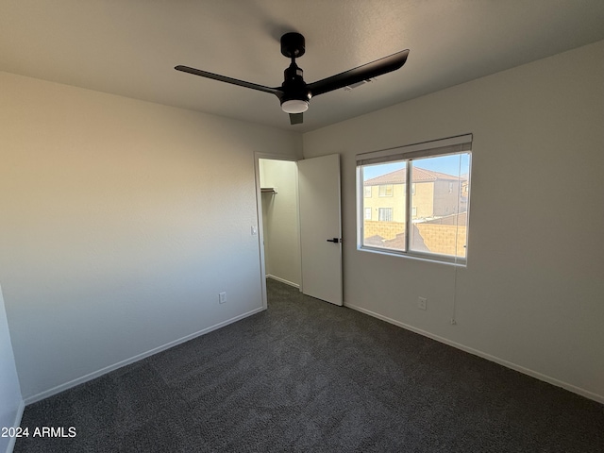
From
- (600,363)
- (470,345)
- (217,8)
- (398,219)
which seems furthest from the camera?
(398,219)

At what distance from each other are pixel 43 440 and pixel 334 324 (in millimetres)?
2468

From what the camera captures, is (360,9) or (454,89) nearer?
(360,9)

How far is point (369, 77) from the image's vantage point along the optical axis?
1.39 m

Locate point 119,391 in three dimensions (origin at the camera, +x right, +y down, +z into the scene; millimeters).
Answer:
(-1460, 1317, 2021)

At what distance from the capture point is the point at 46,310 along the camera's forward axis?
1981mm

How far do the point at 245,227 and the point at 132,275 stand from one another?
1270 millimetres

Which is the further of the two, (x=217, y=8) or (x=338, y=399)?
(x=338, y=399)

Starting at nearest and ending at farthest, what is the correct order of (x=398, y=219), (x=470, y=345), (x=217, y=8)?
(x=217, y=8) → (x=470, y=345) → (x=398, y=219)

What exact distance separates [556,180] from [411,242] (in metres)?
1.24

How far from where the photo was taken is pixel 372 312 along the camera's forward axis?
315 cm

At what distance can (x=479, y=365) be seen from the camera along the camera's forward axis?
7.15 feet

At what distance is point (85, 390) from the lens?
2.05 metres

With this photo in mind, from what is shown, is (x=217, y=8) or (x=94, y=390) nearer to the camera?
(x=217, y=8)

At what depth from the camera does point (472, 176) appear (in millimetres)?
2217

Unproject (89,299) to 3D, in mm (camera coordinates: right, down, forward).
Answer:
(-1812, 623, 2152)

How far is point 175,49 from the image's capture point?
5.22 ft

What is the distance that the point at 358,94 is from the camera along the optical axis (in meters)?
2.36

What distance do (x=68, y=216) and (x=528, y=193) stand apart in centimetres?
364

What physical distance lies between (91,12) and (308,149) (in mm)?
2683

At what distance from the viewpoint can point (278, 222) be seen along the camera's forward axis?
4508 mm

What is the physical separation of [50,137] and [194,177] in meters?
1.11

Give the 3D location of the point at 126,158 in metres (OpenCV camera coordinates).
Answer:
(-1.58, -0.62, 2.28)
